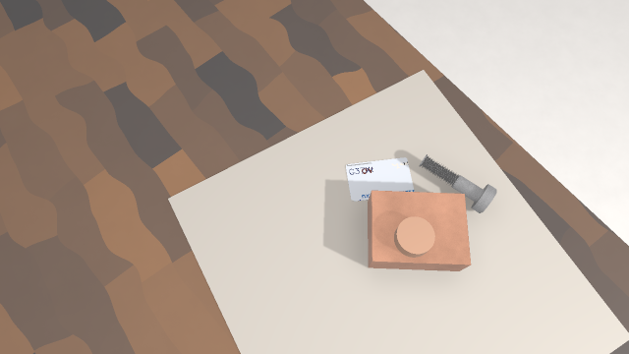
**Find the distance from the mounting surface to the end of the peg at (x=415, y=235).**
2.0 centimetres

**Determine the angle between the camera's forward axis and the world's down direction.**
21°

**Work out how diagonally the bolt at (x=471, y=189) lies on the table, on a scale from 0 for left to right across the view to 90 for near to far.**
36°

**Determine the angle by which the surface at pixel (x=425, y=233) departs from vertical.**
90°

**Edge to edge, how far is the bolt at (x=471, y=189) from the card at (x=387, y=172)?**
1.6 centimetres

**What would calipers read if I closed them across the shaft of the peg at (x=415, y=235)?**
4.4 centimetres

